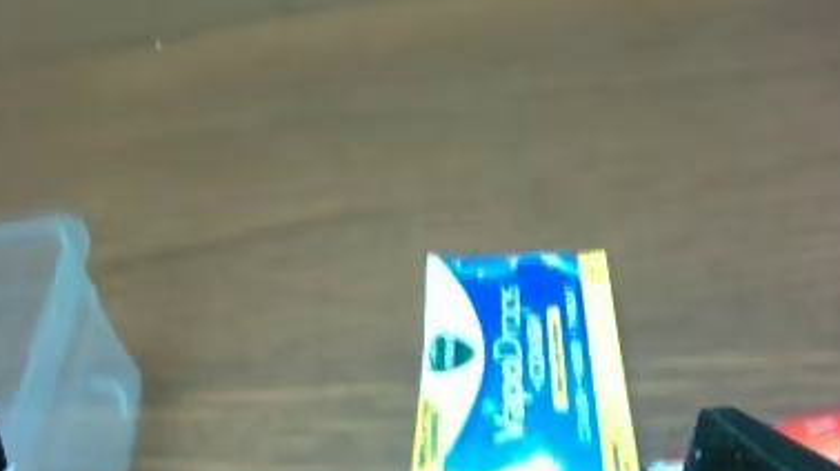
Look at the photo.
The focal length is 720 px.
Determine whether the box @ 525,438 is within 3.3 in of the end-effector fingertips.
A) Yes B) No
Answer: B
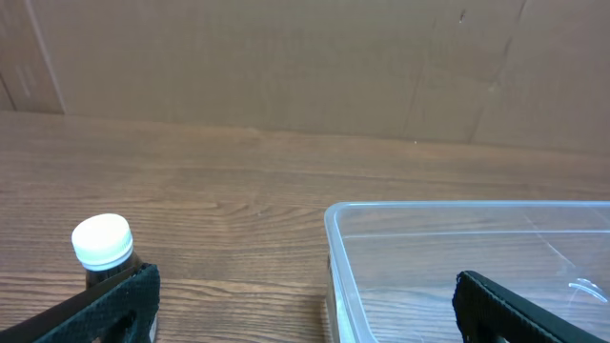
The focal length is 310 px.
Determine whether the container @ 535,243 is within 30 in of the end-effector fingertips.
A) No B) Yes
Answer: B
